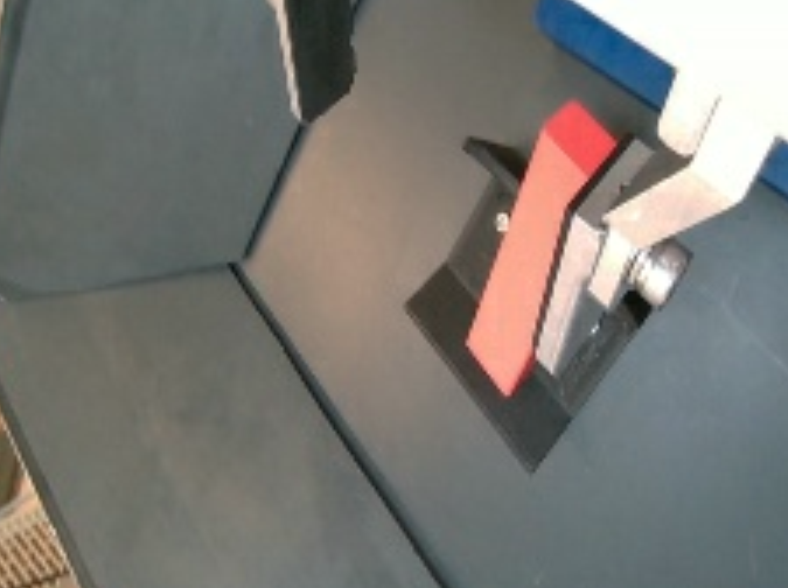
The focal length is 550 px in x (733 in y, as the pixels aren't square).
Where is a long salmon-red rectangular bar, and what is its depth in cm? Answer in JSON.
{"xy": [572, 148], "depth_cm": 24.3}
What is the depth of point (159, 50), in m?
0.417
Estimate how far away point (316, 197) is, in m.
0.459
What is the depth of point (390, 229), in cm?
42.5
